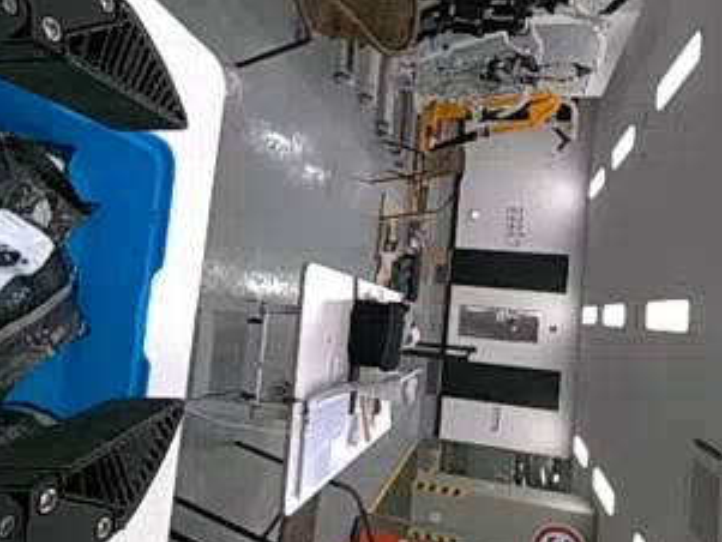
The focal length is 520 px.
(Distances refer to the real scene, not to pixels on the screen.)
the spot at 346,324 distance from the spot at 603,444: 641.0 cm.
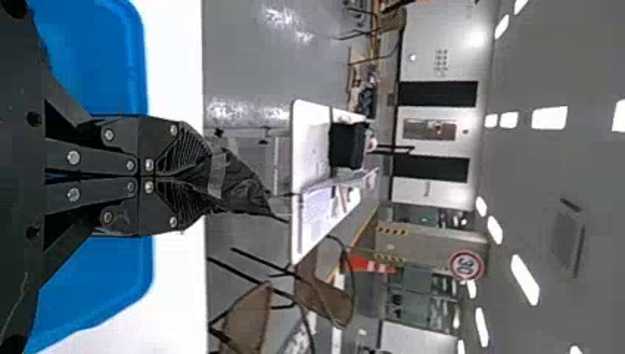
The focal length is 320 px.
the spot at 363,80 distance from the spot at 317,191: 402.5 cm.
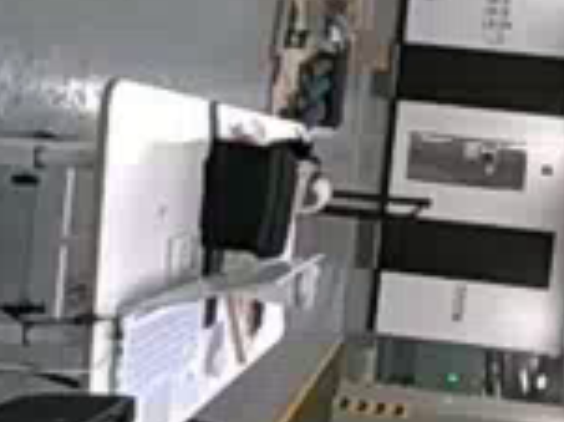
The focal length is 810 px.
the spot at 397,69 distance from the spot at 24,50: 684.5 cm.
